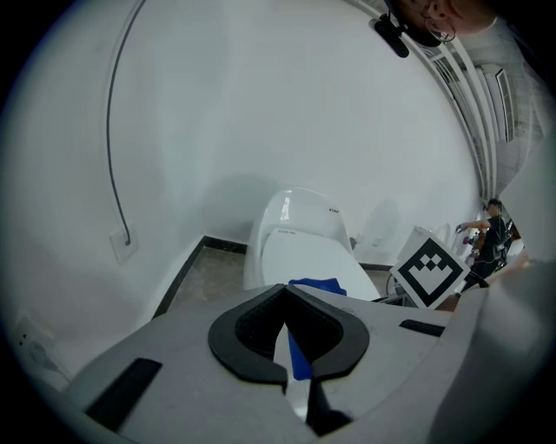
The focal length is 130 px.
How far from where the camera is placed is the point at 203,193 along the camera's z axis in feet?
2.45

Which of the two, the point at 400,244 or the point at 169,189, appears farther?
the point at 400,244

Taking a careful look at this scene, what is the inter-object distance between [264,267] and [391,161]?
3.953 ft

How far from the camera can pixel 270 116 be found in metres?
0.62

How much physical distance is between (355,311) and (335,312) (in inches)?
0.50

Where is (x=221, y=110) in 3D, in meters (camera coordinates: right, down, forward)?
(-0.335, -0.612, 0.556)

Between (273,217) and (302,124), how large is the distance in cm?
59.4

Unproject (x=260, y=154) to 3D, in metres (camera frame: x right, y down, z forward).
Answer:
(-0.126, -0.387, 0.707)

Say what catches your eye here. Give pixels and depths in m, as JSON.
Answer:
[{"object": "lid", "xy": [304, 256], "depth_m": 0.406}, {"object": "cloth", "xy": [319, 284], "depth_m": 0.218}]

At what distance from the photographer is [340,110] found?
63.6 cm

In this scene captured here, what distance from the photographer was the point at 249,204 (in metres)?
0.82

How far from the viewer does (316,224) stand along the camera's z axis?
0.58 metres

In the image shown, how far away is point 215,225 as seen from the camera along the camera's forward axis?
847 millimetres

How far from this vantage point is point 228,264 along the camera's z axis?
0.85 meters

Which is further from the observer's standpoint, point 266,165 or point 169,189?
point 266,165

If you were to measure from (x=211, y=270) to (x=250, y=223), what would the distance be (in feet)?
1.33

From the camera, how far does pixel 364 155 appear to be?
0.78m

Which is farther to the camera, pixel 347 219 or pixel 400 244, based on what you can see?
pixel 400 244
